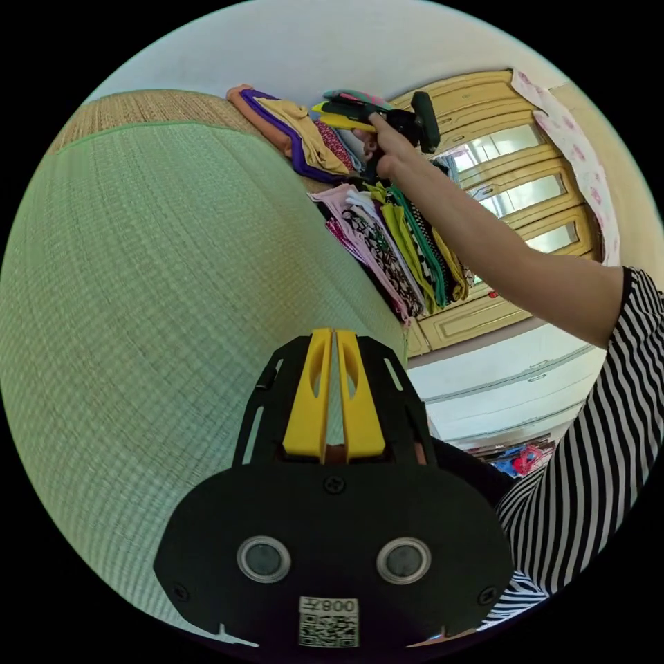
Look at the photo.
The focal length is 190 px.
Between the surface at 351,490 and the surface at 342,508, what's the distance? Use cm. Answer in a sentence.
A straight line from the surface at 351,490 to the surface at 342,508 would be 0.6 centimetres long.
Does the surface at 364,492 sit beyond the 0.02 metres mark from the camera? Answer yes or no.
yes
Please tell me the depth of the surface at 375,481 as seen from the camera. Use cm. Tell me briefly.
The surface at 375,481 is at a depth of 4.8 centimetres.
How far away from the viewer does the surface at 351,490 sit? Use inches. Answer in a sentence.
The distance between the lens and the surface at 351,490 is 1.8 inches.
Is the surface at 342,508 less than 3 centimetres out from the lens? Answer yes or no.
no
